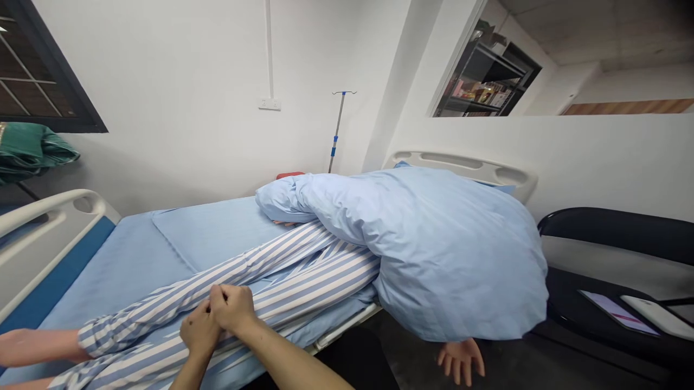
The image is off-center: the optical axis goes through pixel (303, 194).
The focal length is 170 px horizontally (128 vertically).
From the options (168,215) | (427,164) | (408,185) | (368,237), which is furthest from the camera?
(427,164)

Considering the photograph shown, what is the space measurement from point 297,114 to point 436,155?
1.15 metres

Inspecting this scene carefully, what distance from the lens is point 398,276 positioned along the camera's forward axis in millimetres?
379

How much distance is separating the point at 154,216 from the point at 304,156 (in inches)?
47.08

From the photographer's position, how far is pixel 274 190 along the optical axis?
2.502 feet

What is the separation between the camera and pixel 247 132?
50.08 inches

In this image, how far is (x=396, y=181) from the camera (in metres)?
0.63

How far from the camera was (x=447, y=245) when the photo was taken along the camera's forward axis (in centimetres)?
36.8

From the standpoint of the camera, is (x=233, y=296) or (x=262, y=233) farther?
(x=262, y=233)

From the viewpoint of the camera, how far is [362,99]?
1.25m

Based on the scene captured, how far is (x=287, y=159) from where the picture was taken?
1.49 metres

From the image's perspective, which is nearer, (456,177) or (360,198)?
(360,198)

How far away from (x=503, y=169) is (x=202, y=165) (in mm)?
2005

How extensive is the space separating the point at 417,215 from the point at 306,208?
385mm

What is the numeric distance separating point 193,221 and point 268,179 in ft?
2.61

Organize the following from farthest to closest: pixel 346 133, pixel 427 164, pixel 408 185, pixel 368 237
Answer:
pixel 346 133
pixel 427 164
pixel 408 185
pixel 368 237

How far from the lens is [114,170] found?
103.6cm

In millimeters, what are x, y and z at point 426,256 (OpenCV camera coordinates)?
(261, 175, 358)

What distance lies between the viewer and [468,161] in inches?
43.60

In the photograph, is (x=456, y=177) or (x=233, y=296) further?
(x=456, y=177)

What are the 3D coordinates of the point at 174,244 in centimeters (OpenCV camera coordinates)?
(-53.6, 27.2, 69.6)

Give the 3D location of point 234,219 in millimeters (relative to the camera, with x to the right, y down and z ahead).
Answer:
(-361, 176, 878)

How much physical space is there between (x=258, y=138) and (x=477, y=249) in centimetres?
142.5
